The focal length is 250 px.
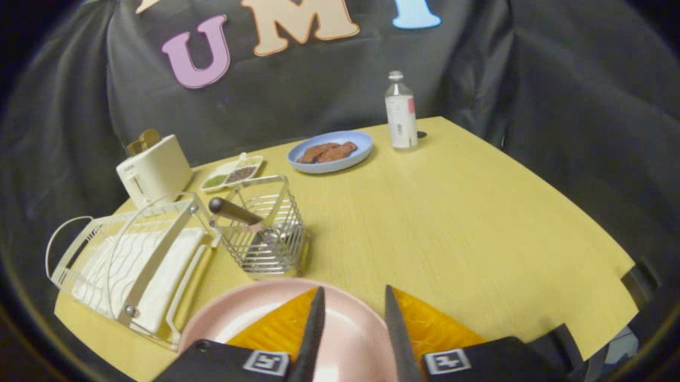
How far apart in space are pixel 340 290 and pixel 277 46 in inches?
33.39

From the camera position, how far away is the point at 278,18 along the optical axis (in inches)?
24.29

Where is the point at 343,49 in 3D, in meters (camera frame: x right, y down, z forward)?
(0.000, -0.545, 0.695)

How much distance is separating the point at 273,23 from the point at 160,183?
678mm

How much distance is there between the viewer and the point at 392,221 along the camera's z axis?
1.139 feet

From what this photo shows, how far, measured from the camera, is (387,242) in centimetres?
31.1

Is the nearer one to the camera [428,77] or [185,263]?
[185,263]

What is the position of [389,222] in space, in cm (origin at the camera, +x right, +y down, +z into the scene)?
(7.0, 5.2, 34.5)

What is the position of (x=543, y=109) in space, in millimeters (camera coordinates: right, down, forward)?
(710, -344, 601)

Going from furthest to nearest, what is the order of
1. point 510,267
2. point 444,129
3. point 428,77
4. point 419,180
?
point 428,77
point 444,129
point 419,180
point 510,267

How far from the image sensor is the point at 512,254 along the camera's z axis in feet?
0.78

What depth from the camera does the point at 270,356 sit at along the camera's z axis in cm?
6.4

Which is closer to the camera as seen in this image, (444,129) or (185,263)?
(185,263)

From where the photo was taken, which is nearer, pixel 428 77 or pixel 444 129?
pixel 444 129

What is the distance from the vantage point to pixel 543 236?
0.24m

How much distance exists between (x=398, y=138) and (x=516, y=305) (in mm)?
435

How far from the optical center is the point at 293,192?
477 mm

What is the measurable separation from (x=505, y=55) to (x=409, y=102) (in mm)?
596

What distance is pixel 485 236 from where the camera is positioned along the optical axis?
27.5 centimetres

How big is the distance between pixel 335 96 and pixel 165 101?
71.2cm

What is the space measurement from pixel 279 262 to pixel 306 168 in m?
0.28

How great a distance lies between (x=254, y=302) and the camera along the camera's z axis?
9.22 inches

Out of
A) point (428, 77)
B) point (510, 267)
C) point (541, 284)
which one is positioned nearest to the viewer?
point (541, 284)
